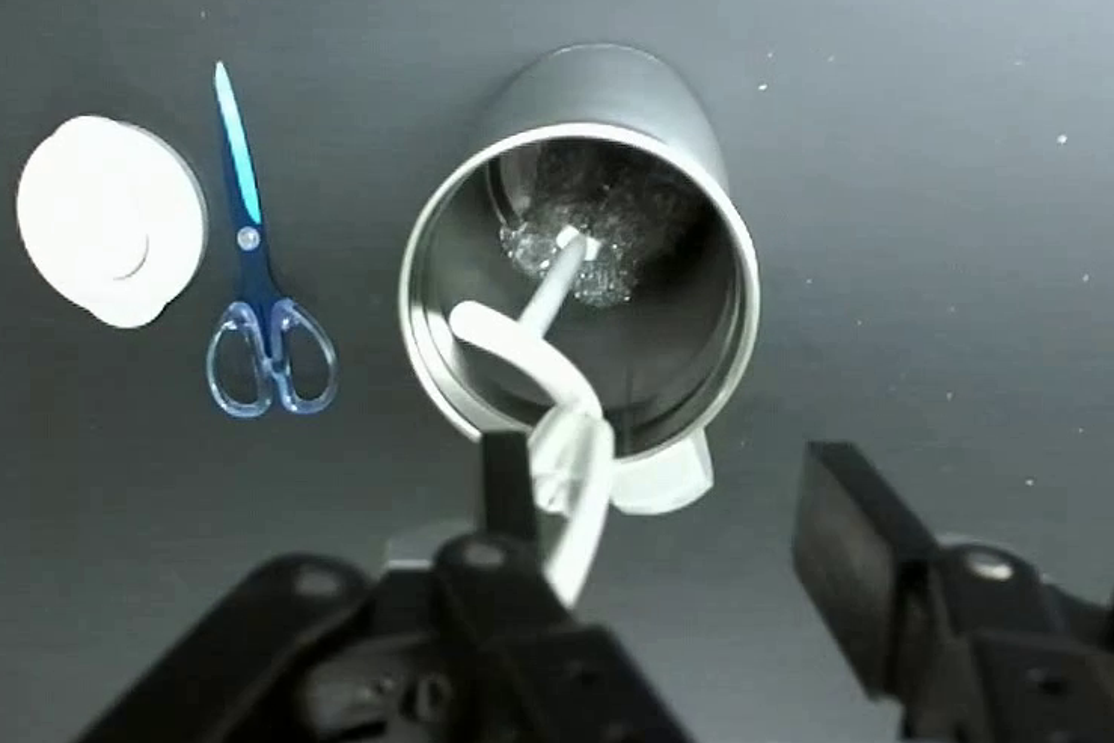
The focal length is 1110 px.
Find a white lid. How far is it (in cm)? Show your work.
Pixel: (106, 195)
Edge pixels: (39, 144), (183, 288)
Apparent size = √((183 - 39)² + (288 - 144)²) = 204 px
Physical size ≈ 8.8 cm
Distance from the camera = focal length × physical size / apparent size = 1110 × 8.8 / 204 = 47.9 cm
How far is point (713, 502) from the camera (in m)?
0.519
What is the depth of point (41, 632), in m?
0.595
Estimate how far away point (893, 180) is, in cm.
45.8
